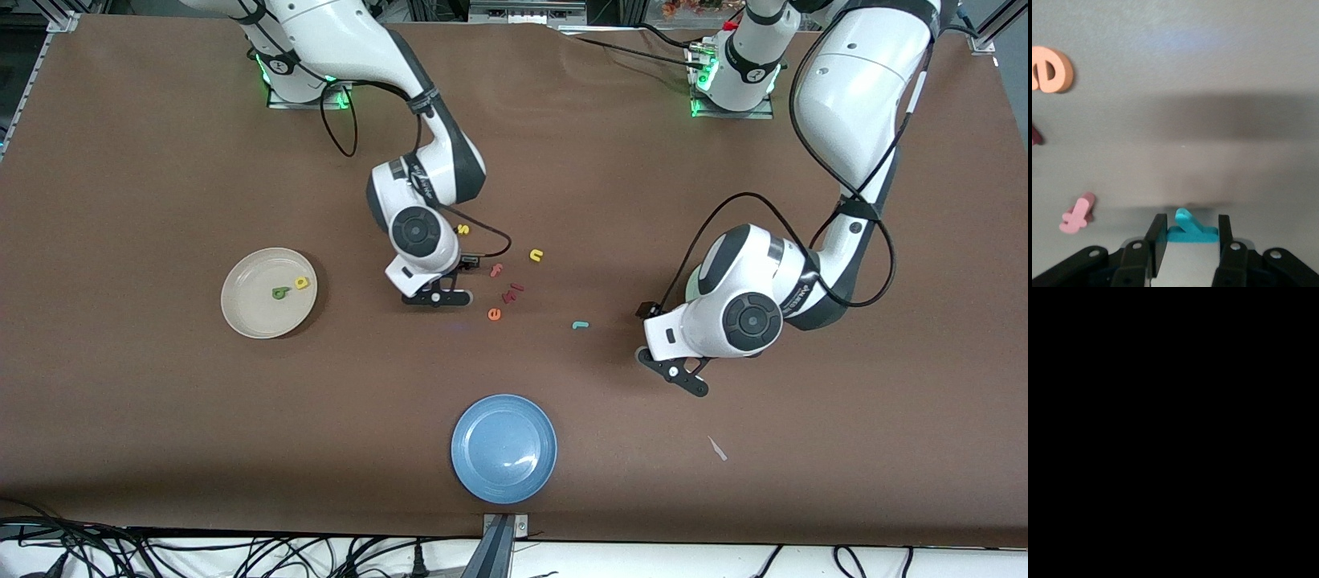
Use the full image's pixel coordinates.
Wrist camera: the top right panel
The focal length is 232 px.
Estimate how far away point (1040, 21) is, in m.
0.132
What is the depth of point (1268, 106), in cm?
14.6
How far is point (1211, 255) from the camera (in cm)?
18.1
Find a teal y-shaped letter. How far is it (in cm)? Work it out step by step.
Position in the image: (1195, 231)
Opposite edges: (1192, 215), (1192, 242)
Size in the image = 242 - 215 = 27 px
Real size ≈ 1.8 cm
Distance = focal length · real size / size in the image = 232 · 1.8 / 27 = 15.5 cm
